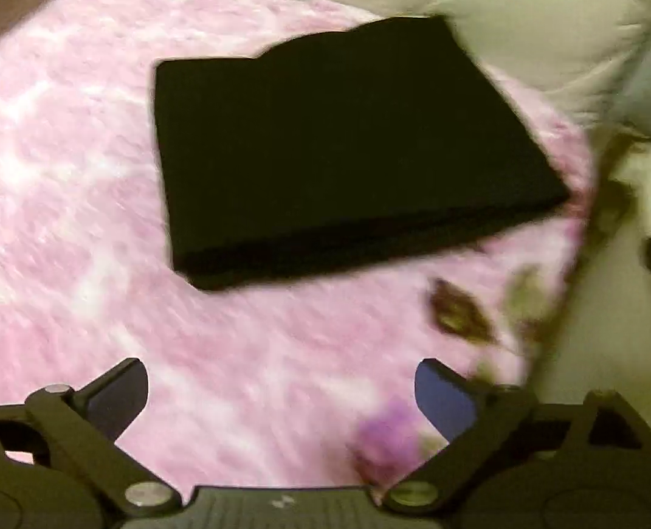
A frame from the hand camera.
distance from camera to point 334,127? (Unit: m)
Around 0.374m.
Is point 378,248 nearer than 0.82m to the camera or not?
Yes
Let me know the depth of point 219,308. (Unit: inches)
The camera is 13.3in from point 219,308.
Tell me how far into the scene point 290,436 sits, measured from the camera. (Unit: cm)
Estimated at 29.5cm.
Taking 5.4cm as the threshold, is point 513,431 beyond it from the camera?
Yes
